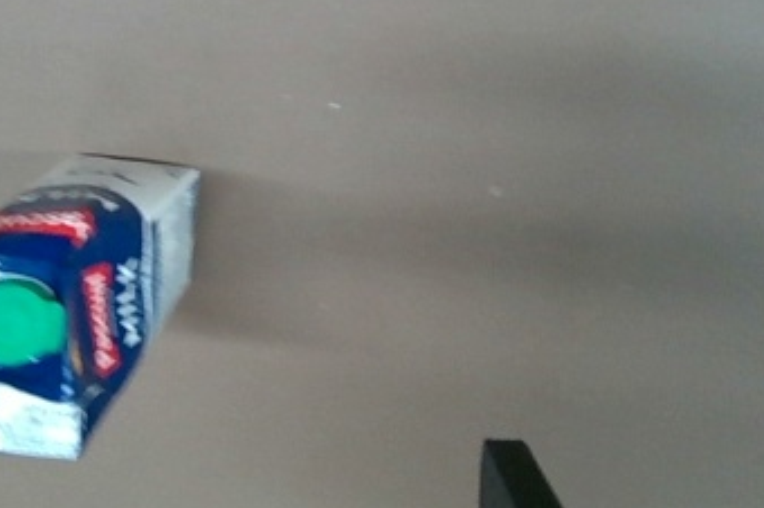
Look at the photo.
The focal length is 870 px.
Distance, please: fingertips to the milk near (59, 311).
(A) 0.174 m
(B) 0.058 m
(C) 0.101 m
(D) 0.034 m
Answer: (A)
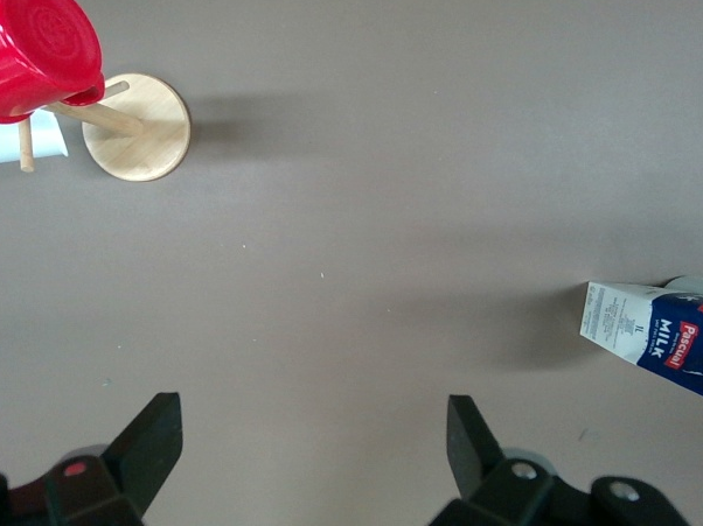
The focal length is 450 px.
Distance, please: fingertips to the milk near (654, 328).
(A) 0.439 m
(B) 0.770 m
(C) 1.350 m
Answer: (A)
